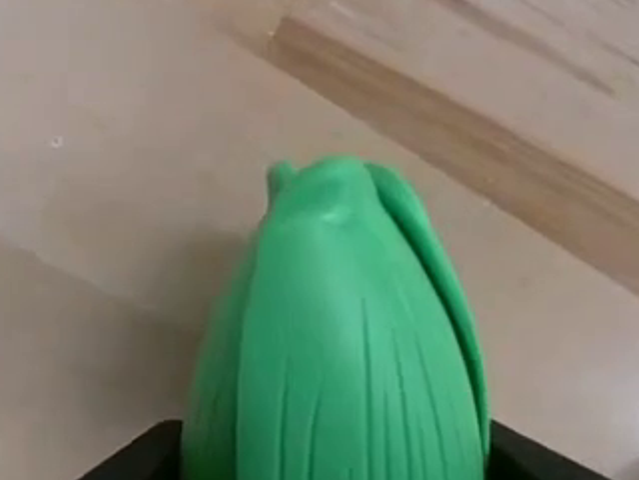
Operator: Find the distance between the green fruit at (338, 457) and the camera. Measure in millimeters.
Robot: 80
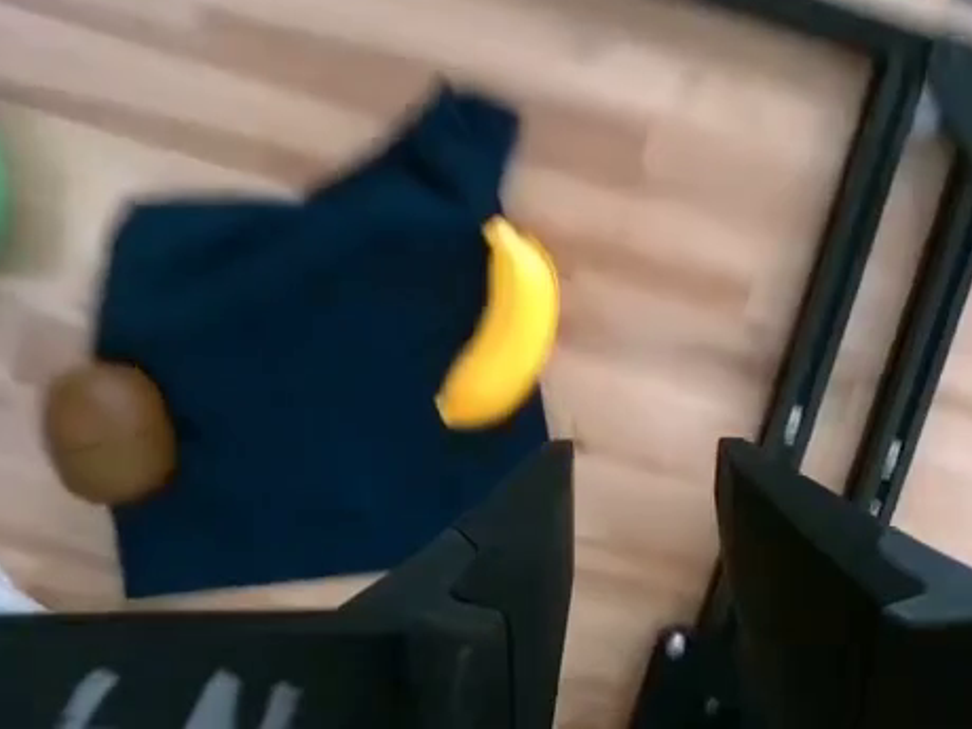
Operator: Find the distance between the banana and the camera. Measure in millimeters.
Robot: 317
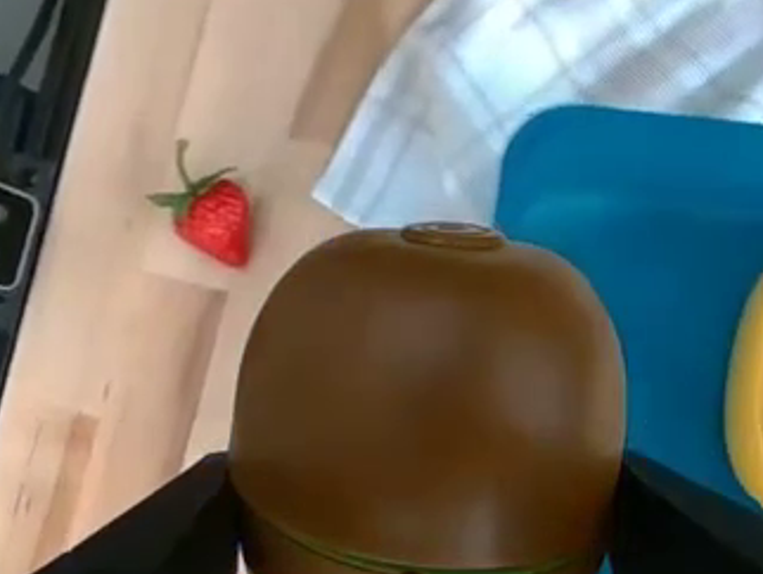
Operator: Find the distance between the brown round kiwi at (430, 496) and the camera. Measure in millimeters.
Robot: 83
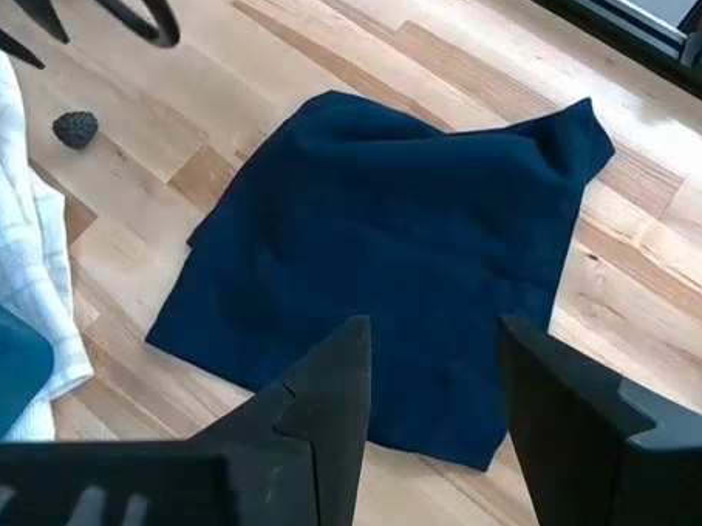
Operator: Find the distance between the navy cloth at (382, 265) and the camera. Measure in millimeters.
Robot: 309
